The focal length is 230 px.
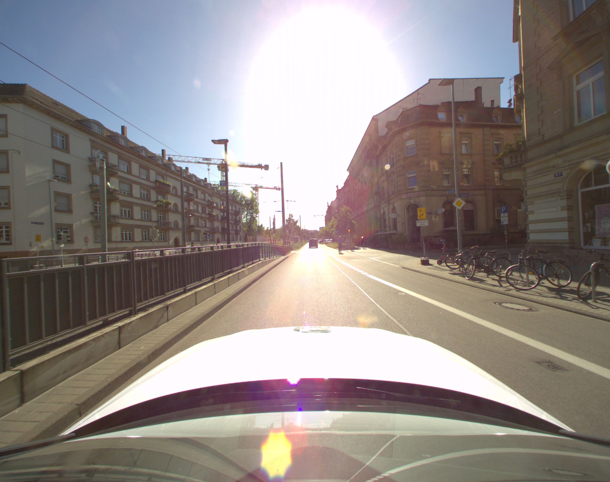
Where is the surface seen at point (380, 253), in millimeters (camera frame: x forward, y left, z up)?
(20610, -6442, -1272)

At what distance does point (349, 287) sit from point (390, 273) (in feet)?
11.8

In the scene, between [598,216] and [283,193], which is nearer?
[598,216]

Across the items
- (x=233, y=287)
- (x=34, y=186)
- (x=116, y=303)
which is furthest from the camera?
(x=34, y=186)

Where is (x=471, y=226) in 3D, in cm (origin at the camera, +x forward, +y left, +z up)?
(2788, -1985, 162)

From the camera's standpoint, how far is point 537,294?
5.73 m

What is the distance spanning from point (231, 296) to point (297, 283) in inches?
104

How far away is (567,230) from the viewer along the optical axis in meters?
9.18

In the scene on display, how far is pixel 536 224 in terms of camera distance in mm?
10465

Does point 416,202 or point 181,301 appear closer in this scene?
point 181,301

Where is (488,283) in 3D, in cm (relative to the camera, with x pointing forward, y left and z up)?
(711, -558, -136)

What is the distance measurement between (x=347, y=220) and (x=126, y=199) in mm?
33215

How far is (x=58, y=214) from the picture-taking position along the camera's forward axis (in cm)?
2298

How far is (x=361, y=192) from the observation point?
46.9 metres

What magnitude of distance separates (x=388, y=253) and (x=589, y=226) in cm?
1312

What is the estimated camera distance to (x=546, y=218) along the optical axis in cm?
995

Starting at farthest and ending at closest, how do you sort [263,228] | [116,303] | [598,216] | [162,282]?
[263,228] → [598,216] → [162,282] → [116,303]

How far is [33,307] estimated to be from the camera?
2194mm

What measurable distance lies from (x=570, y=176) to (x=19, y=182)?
125 ft

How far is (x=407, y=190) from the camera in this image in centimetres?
2511

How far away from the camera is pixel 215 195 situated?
61.1 metres

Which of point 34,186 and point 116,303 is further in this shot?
point 34,186

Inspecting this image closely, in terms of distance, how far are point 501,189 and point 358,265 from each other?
23.4 metres
